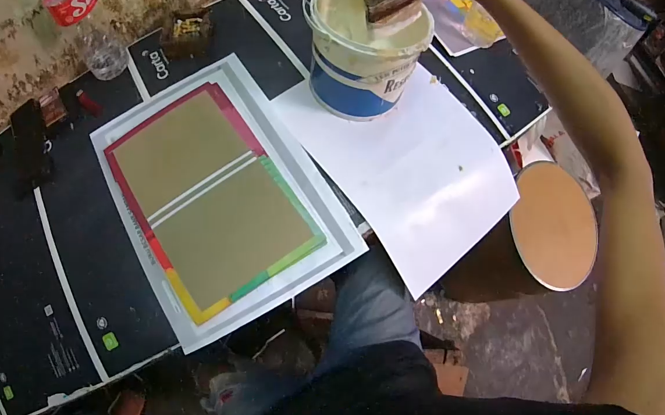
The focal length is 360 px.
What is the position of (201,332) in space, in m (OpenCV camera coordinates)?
(-0.192, 0.190, 0.487)

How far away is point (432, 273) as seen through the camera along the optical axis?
0.609 meters

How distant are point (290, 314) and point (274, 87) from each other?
0.928 m

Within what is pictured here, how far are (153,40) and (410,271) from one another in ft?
2.321

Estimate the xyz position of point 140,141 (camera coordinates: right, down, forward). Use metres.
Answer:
(-0.343, -0.122, 0.570)

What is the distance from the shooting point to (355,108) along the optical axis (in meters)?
0.592

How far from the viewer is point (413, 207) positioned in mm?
598

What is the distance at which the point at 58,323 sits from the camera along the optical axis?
0.462 meters

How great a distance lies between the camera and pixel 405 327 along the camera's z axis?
0.585m

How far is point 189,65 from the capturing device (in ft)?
2.049

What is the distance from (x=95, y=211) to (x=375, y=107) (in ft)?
1.709

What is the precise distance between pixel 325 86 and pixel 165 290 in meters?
0.421

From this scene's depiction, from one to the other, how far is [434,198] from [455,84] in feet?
0.852

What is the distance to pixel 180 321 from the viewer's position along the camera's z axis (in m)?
0.485

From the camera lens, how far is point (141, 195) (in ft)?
1.855

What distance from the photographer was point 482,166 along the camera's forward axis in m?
0.632

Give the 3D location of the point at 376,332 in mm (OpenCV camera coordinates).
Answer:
(80, 212, 583)

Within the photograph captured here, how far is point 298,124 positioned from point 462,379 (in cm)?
61.1
